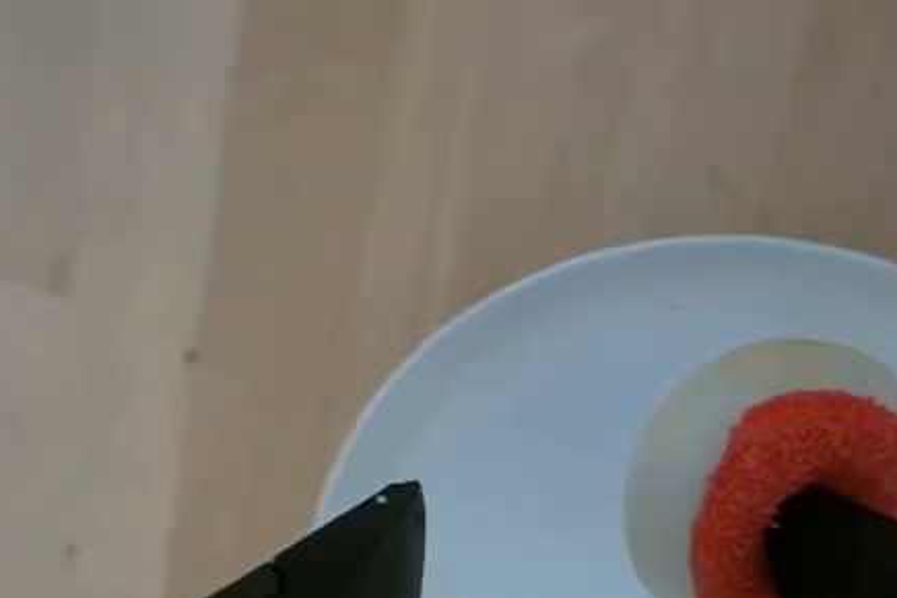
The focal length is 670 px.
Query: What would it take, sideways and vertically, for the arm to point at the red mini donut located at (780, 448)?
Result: right by 2.6 centimeters and up by 1.4 centimeters
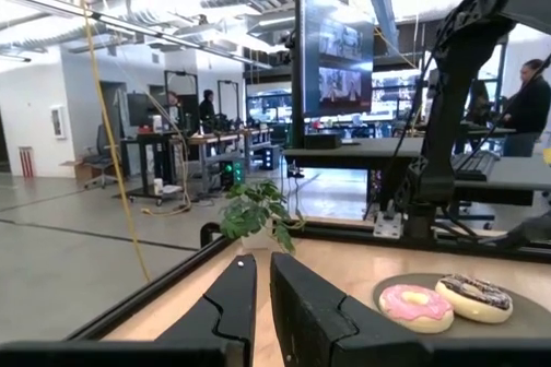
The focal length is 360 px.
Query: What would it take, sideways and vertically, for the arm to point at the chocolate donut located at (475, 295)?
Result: right by 29.0 centimeters and down by 19.9 centimeters
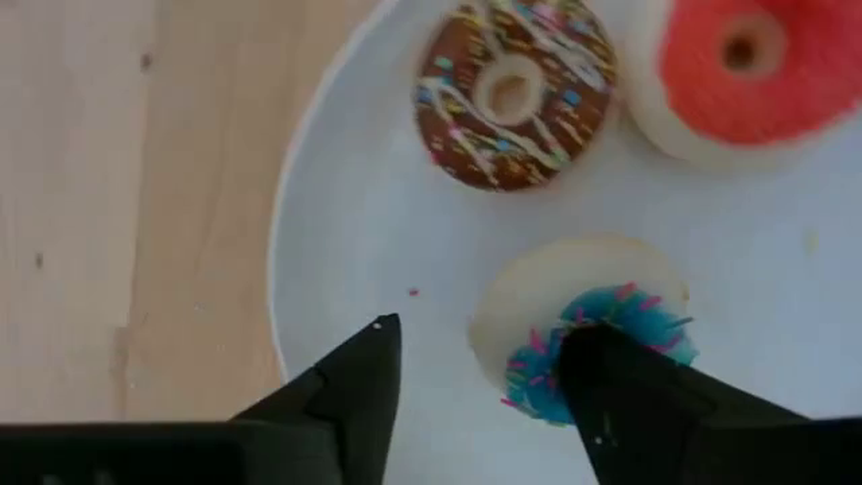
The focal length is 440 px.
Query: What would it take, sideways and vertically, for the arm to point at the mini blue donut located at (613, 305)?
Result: right by 2.6 centimeters and up by 1.5 centimeters
